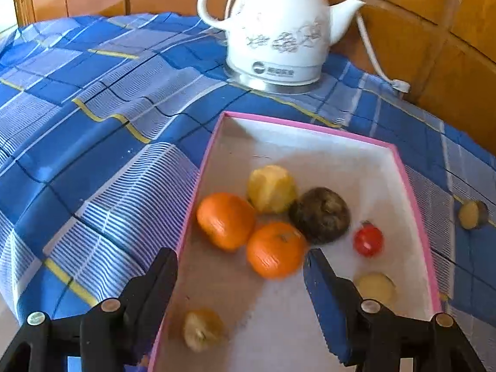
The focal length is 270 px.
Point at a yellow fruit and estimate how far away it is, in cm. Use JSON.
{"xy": [271, 190], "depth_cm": 19.6}
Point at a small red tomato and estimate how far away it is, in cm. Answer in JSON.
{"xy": [368, 241], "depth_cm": 18.5}
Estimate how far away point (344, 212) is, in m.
0.20
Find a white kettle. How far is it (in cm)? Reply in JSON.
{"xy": [281, 27], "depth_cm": 29.1}
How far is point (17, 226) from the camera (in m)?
0.16
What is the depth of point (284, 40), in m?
0.30
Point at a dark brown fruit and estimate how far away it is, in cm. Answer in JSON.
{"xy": [319, 214], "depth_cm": 19.3}
